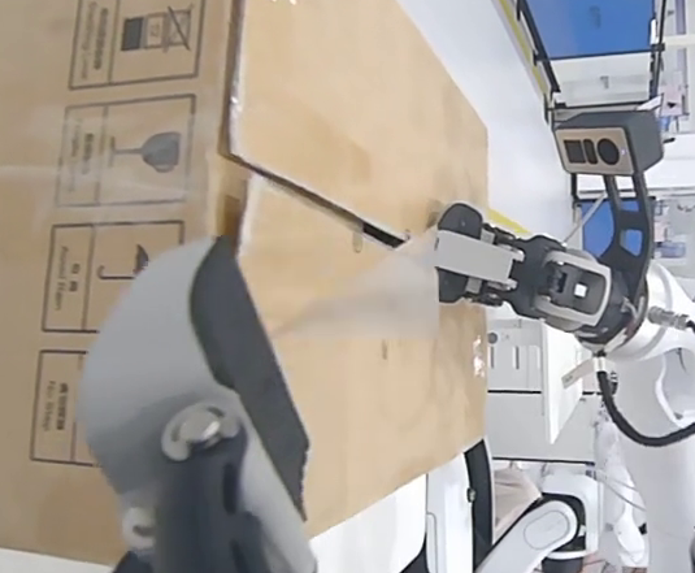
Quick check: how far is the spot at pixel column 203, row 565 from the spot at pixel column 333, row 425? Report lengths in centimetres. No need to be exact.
18 centimetres

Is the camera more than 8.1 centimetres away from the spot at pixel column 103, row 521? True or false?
true

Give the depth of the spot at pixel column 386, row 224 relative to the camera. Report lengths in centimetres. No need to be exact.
29 centimetres

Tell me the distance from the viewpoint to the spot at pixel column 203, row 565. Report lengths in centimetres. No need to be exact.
8 centimetres

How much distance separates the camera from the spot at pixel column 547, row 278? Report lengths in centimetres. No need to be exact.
34 centimetres

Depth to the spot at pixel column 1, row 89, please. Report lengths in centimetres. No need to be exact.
23 centimetres

